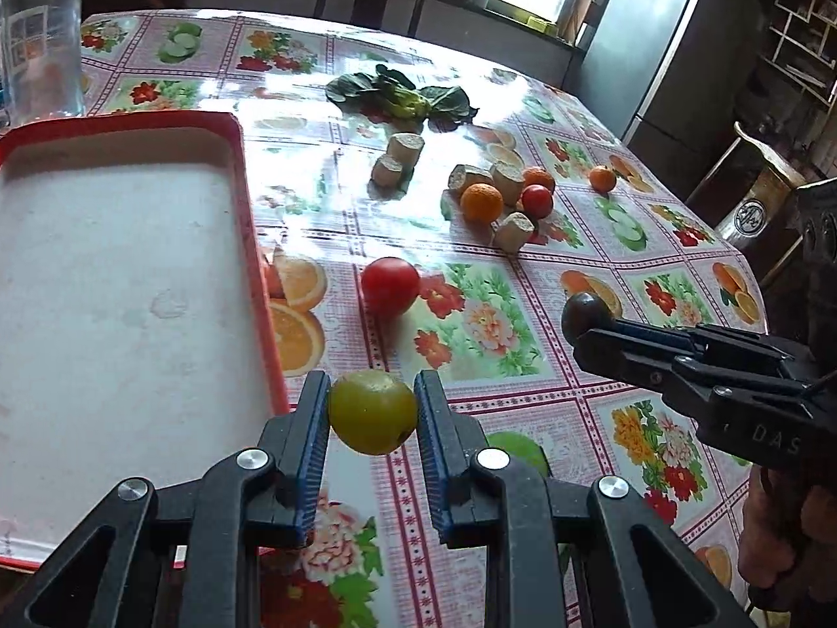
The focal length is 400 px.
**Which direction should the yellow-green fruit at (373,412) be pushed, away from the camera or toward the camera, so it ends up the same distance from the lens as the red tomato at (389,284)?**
Away from the camera

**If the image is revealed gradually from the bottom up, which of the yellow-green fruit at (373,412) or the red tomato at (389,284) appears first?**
The yellow-green fruit

